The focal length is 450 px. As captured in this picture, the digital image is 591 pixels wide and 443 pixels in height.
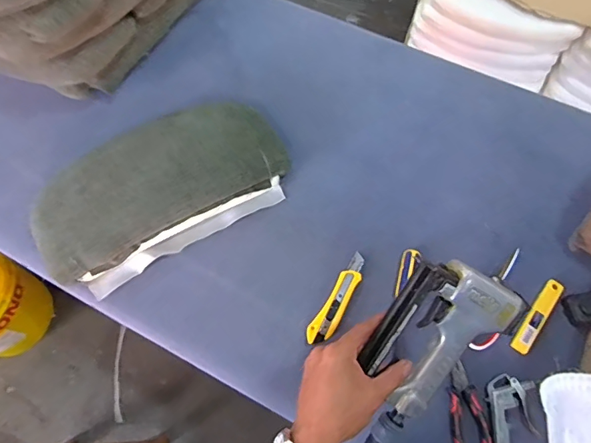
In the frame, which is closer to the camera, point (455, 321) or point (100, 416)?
point (455, 321)

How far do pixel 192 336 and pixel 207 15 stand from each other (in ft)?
2.265

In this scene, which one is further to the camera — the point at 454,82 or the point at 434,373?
the point at 454,82

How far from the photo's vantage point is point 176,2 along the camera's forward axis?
0.949 m

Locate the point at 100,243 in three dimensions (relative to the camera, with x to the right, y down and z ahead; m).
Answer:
(-0.324, 0.036, 0.750)

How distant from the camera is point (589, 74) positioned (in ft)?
4.546

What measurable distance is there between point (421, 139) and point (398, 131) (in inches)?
1.78

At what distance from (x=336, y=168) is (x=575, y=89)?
1.073 m

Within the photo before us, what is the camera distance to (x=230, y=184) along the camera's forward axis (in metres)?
0.791

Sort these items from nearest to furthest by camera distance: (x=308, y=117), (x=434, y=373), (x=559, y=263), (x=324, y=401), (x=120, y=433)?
1. (x=324, y=401)
2. (x=434, y=373)
3. (x=559, y=263)
4. (x=308, y=117)
5. (x=120, y=433)

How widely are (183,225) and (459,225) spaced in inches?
19.11

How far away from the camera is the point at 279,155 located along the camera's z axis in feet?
2.735

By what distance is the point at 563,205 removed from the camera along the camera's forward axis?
82.4cm

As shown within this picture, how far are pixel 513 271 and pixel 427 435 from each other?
0.313 meters

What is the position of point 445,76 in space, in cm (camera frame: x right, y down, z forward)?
(30.4, -29.5, 91.7)

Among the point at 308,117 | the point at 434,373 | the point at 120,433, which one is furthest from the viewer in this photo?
the point at 120,433

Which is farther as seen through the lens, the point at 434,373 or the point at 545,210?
the point at 545,210

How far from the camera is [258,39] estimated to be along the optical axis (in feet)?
3.095

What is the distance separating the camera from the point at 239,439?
4.723 feet

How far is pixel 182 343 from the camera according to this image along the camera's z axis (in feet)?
2.450

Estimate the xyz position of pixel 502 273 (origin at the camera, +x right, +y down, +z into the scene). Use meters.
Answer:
(0.356, 0.089, 0.777)

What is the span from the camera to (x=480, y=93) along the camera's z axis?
899 millimetres

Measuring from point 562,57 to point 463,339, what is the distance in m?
1.304
